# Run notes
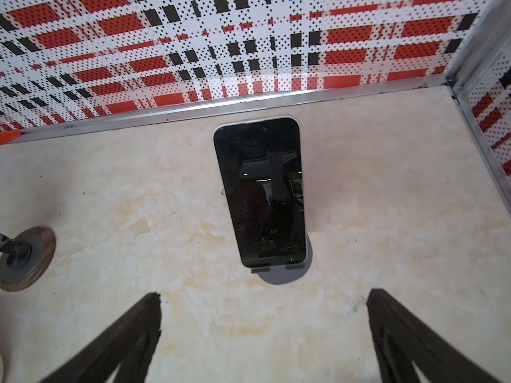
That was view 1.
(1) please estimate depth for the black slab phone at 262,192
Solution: 7.6 in
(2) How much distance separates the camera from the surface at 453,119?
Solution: 12.7 in
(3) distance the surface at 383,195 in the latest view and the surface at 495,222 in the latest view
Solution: 5.1 in
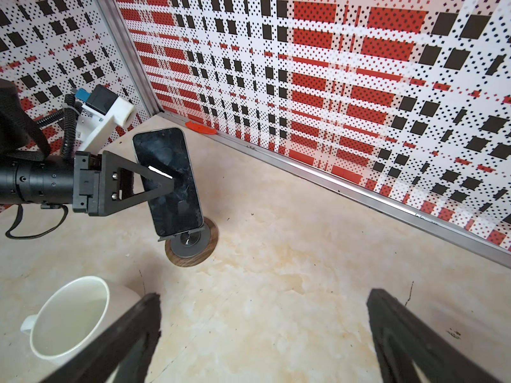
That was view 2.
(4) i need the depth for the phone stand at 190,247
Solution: 15.0 in
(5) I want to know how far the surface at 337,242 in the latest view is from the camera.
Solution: 14.8 in
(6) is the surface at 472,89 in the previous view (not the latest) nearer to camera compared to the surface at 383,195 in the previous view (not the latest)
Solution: No
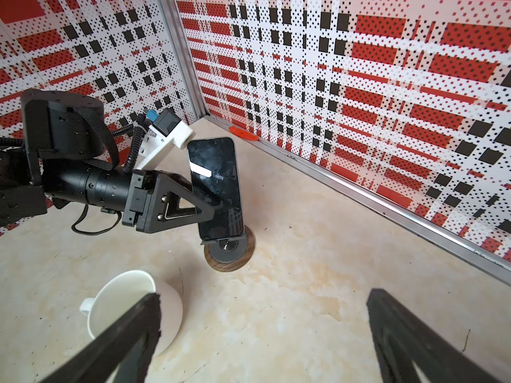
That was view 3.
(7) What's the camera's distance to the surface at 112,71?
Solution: 21.7 in
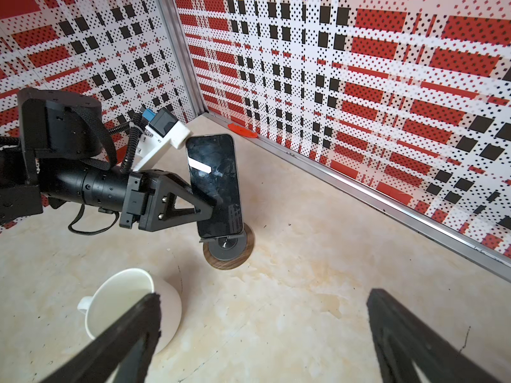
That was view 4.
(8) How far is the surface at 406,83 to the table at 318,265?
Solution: 11.8 in
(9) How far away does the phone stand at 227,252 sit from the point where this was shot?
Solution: 15.1 in
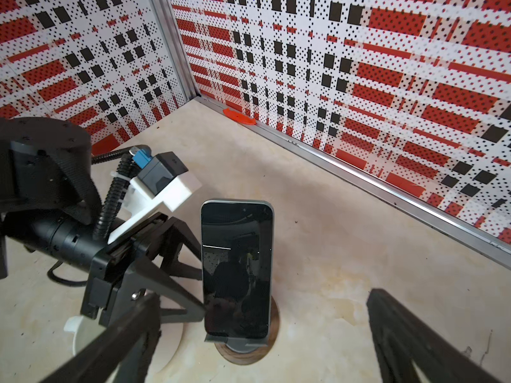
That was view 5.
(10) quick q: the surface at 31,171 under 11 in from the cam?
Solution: Yes
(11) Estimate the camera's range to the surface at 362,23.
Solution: 11.9 in
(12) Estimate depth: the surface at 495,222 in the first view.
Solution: 10.2 in
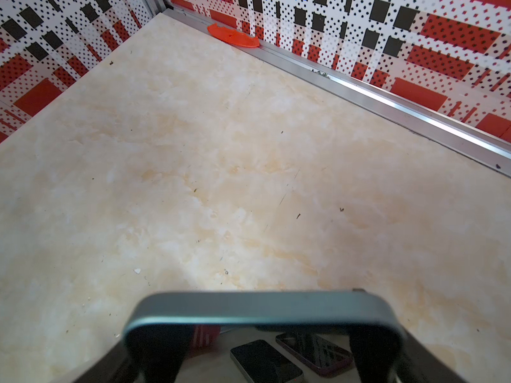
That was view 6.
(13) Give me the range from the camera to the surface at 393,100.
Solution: 11.7 in
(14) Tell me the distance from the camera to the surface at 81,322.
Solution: 9.1 in
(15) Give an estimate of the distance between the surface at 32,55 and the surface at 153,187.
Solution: 13.5 in
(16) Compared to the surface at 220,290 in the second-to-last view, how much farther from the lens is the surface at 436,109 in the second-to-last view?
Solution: 3.5 in
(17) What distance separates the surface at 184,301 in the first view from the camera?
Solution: 11.6 in
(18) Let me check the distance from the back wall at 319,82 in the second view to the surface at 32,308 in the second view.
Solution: 23.3 in
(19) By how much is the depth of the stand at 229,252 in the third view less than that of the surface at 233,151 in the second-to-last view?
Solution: 4.6 in
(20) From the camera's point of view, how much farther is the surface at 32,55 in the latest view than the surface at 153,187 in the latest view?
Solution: 3.8 in
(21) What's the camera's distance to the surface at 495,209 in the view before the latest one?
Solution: 13.5 in
